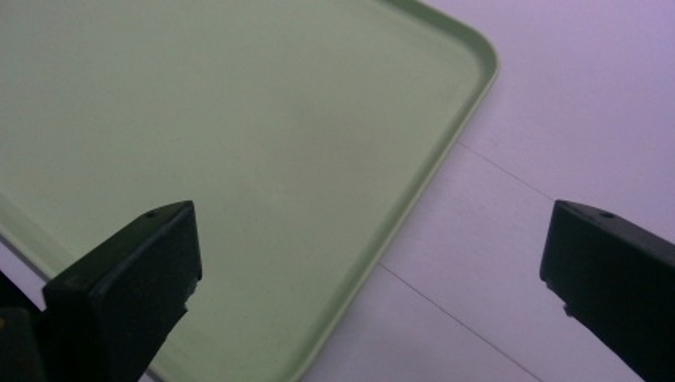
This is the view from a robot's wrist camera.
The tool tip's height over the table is 5.9 cm.
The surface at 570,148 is 0.0 cm above the table.
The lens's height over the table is 16.2 cm.
